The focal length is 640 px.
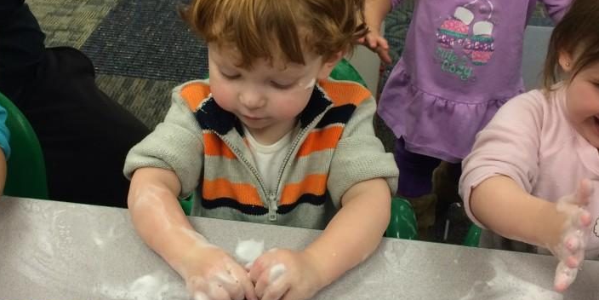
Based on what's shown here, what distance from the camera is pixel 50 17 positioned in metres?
2.31

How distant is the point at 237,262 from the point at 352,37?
303mm

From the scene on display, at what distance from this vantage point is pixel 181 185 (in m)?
0.78

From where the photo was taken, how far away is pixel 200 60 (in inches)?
85.2

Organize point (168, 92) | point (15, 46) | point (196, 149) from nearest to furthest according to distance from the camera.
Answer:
point (196, 149)
point (15, 46)
point (168, 92)

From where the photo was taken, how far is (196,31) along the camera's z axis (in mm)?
728

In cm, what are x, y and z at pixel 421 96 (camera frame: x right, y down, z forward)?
(23, -10, 122)

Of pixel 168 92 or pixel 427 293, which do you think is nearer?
pixel 427 293

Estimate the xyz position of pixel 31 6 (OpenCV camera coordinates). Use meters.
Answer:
(-0.99, -0.53, 2.34)

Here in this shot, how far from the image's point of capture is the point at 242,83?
718 mm

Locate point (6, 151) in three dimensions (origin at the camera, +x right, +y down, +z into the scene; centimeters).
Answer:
(-36, 0, 79)

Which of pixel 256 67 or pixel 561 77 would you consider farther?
pixel 561 77

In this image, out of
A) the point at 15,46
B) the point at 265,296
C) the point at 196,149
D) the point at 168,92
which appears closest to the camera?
the point at 265,296

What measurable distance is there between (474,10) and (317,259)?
2.20ft

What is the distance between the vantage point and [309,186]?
0.85m

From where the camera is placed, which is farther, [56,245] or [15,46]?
[15,46]

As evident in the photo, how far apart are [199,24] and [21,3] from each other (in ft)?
1.97

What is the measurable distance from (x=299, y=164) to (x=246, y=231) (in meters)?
0.18

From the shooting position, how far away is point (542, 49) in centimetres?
128

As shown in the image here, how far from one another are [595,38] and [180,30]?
5.78 ft

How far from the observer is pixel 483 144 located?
2.67 ft

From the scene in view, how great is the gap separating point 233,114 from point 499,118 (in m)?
0.35

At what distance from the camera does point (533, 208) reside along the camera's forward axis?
0.68 m
